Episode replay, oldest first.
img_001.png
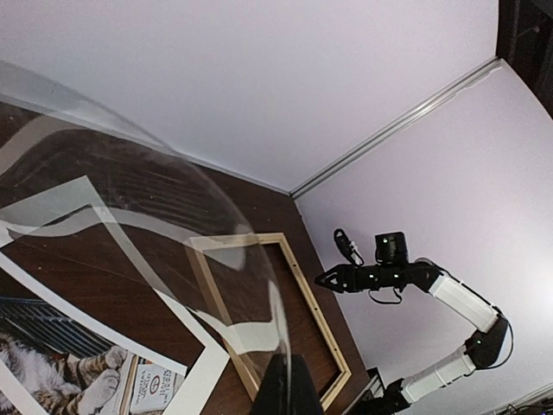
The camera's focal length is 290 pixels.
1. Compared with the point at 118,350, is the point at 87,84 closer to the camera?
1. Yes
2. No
2. No
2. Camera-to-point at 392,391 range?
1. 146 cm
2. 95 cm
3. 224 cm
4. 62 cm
4. 62 cm
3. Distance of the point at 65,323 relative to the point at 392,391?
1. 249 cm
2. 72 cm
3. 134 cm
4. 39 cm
2. 72 cm
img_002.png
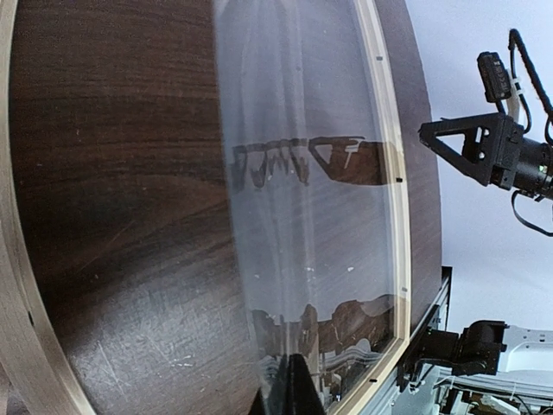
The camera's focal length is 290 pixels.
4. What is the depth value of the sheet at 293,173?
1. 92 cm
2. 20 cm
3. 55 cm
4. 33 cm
2. 20 cm
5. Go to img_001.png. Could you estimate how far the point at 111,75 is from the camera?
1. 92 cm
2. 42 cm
2. 42 cm
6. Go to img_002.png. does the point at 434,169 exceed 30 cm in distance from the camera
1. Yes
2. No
1. Yes
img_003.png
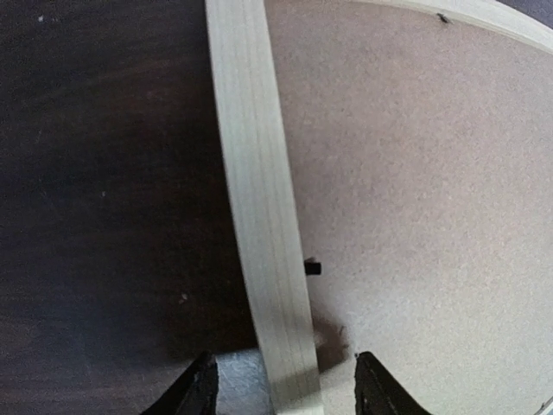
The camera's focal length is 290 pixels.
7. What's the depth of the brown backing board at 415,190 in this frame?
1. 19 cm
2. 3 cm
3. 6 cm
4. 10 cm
4. 10 cm
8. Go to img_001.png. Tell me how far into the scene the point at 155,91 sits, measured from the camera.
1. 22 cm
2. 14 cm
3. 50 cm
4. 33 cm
3. 50 cm
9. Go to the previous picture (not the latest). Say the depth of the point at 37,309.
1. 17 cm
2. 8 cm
2. 8 cm
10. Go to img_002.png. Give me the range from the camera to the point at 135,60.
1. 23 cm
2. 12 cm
2. 12 cm
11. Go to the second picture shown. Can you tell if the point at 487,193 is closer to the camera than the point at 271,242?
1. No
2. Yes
1. No
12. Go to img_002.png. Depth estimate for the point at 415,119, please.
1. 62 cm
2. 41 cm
2. 41 cm
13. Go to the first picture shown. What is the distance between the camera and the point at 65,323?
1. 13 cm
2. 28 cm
2. 28 cm
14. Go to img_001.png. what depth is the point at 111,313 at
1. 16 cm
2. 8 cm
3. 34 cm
3. 34 cm
